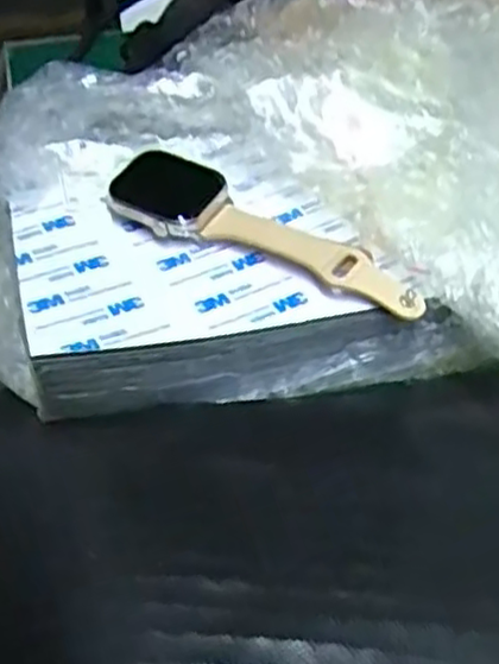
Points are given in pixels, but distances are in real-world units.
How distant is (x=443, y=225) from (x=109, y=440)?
14.5 cm

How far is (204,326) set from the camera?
27.7 cm

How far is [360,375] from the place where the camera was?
298 millimetres

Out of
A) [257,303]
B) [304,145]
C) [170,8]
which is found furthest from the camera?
[170,8]

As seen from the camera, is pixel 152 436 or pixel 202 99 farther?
pixel 202 99

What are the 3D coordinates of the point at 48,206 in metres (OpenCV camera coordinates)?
(-0.080, -0.048, 0.325)

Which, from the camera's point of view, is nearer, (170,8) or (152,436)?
(152,436)

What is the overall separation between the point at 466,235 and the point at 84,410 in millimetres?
149

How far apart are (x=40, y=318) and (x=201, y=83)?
119 mm

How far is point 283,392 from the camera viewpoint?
294mm

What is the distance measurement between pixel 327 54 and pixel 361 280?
0.318 feet

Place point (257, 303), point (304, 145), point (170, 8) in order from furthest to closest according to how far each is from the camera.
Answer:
1. point (170, 8)
2. point (304, 145)
3. point (257, 303)

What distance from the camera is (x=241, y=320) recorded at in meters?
0.280

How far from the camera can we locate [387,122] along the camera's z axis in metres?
0.313

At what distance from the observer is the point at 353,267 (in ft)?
0.947

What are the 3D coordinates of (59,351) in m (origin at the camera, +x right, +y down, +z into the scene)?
(-0.063, 0.007, 0.265)

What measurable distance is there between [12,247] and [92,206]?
0.118 ft

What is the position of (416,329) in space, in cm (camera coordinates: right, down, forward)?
(6.1, 0.0, 29.1)

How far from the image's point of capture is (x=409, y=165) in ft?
0.982

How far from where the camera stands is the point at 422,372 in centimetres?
30.4

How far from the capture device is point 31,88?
348 millimetres

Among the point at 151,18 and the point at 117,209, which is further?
the point at 151,18

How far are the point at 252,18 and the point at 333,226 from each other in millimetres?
96
